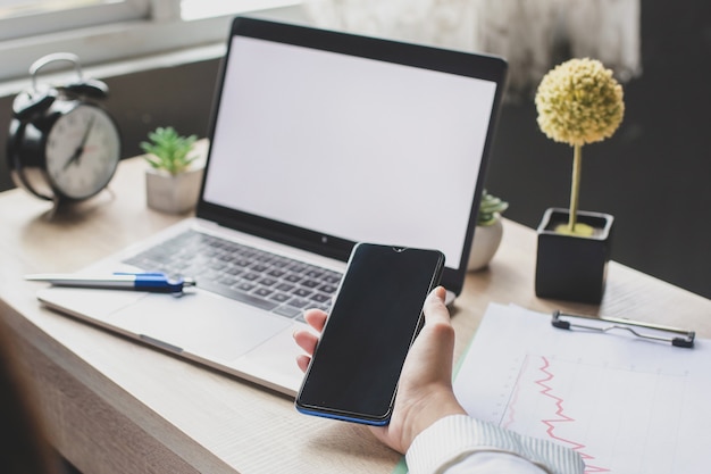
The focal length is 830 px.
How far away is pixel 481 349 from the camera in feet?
2.79

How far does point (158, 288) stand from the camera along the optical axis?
952 mm

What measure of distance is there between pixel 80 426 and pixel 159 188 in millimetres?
356

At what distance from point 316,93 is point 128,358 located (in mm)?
402

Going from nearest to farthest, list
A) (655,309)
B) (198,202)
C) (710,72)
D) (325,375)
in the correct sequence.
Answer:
1. (325,375)
2. (655,309)
3. (198,202)
4. (710,72)

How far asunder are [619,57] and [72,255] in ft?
3.87

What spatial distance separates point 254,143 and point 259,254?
0.49 ft

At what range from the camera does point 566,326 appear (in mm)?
879

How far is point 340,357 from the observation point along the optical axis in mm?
766

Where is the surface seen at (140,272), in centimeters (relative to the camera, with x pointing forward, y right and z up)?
(101, -26, -4)

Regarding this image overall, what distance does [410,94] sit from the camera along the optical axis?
96 centimetres

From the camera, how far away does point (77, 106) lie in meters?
1.22

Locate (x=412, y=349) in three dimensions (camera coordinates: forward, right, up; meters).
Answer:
(0.74, 0.05, -0.10)

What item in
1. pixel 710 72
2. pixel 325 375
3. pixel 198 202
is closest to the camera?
pixel 325 375

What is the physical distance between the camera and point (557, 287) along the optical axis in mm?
958

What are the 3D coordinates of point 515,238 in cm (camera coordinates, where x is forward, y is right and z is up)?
(113, 22, 0)

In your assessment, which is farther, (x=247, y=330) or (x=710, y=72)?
(x=710, y=72)

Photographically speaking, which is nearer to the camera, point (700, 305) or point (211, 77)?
point (700, 305)

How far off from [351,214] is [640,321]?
35 centimetres

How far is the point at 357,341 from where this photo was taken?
0.78m

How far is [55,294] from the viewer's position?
0.95 metres

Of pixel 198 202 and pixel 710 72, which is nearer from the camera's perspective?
pixel 198 202

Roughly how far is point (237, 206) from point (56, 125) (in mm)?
310
